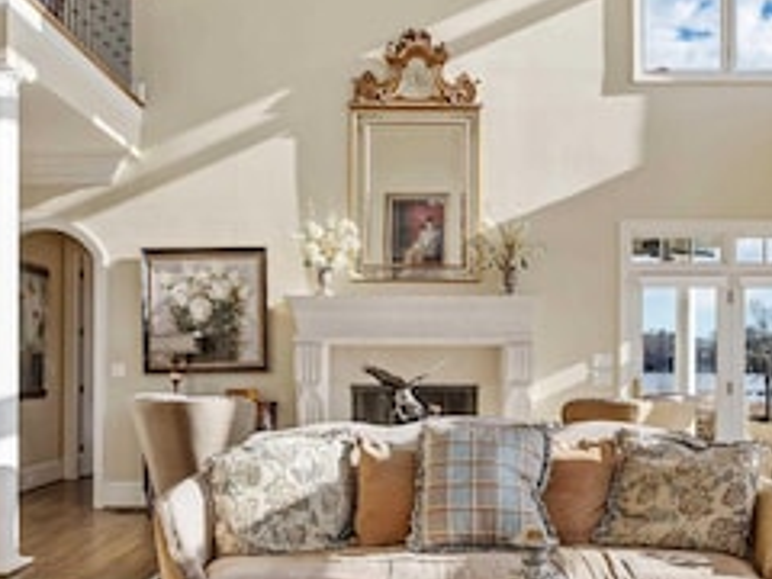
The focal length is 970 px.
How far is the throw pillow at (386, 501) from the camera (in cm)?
364.5
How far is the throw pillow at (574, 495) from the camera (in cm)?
369.7
